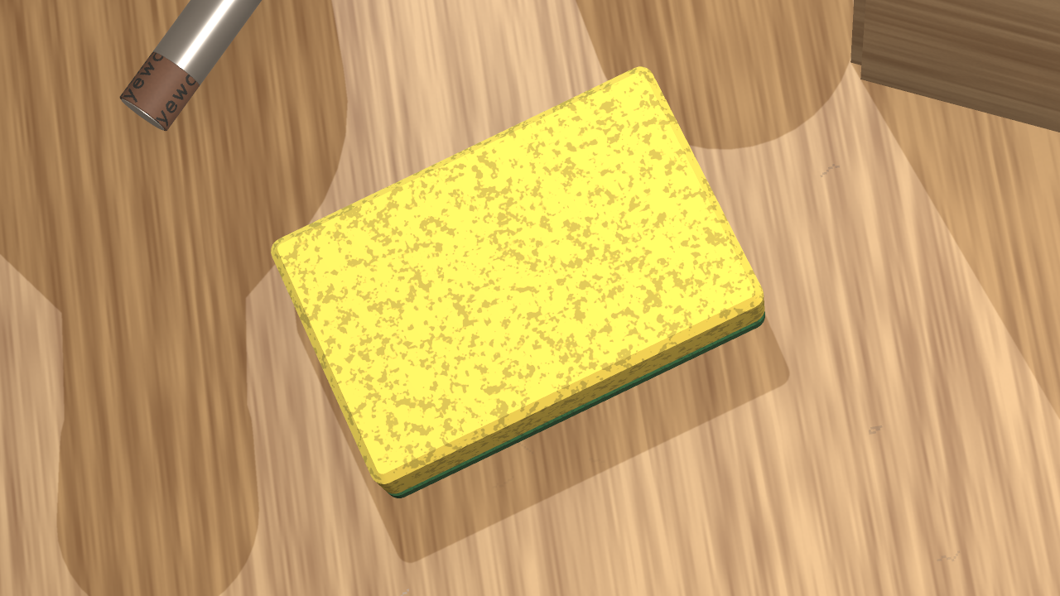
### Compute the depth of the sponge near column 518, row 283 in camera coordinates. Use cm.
Approximately 55.6 cm.

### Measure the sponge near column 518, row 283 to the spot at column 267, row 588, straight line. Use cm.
Approximately 9.5 cm.

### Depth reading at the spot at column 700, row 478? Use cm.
Approximately 56.5 cm.

